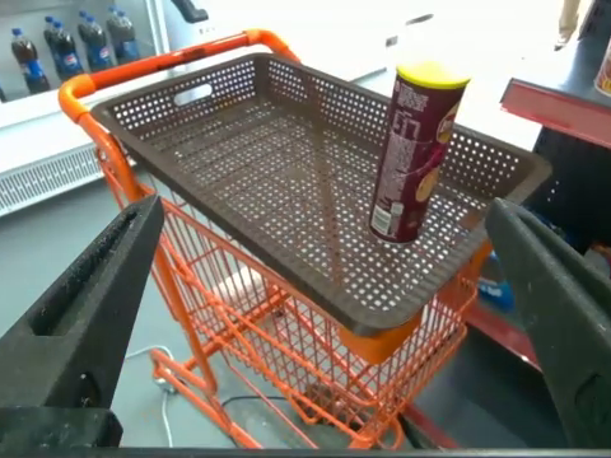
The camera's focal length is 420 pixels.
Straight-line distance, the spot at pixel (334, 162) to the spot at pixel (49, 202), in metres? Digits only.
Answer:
1.505
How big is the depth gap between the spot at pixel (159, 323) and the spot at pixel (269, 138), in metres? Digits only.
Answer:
0.645
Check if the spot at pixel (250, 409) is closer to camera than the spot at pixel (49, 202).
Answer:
Yep
